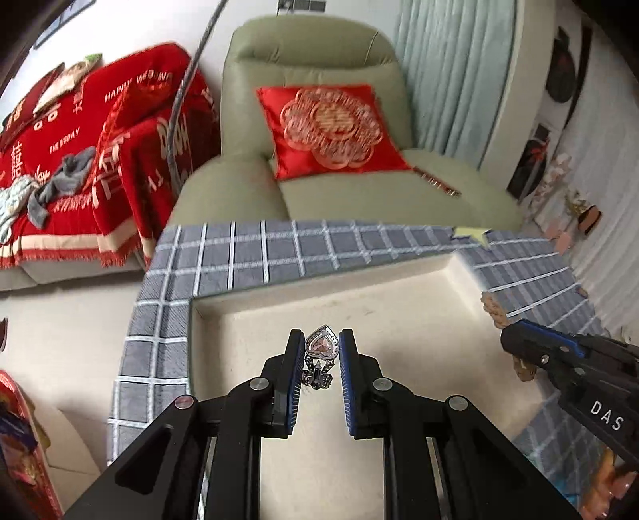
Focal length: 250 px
**Question:** Give me the depth of the red cushion at pixel (331, 128). (Unit: inches) Roughly is fine.
**Answer:** 25

**Question:** How far does the camera sit from the cream tray at pixel (399, 304)? (Unit: inches) Roughly is fine.
**Answer:** 10

**Question:** Estimate how far from the lens the surface at (114, 267) is. (Unit: inches) Roughly is fine.
**Answer:** 27

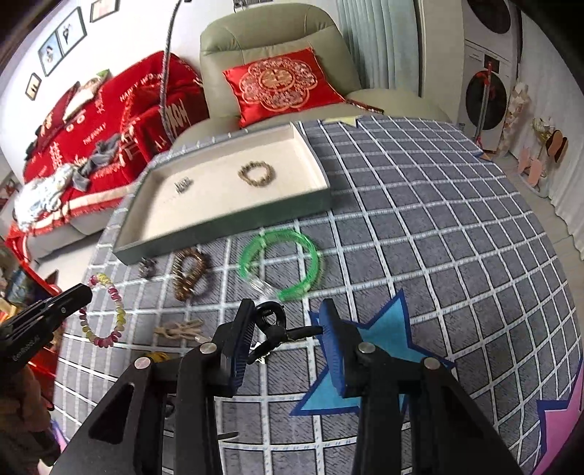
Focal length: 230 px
**Question:** Give me the depth of the felt-lined tray at pixel (233, 223). (Unit: inches) Roughly is fine.
**Answer:** 9

**Question:** How far does the camera sit from the surface at (354, 187)? (Unit: inches) Roughly is fine.
**Answer:** 11

**Question:** Estimate how far from the lens the black hair clip at pixel (274, 329) is. (Unit: inches) Roughly is fine.
**Answer:** 4

